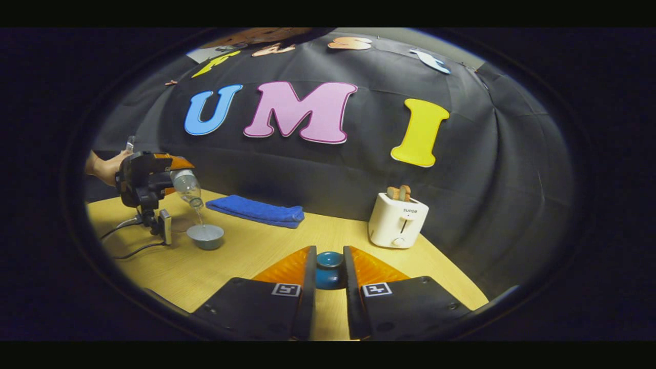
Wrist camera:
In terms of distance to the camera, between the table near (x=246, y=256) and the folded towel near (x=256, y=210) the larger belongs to the folded towel.
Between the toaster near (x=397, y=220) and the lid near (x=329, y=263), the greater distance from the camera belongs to the toaster.
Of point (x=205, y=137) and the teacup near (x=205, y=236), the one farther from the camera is point (x=205, y=137).
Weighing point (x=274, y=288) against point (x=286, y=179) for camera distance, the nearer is point (x=274, y=288).
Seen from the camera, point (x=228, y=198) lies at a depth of 59 cm.
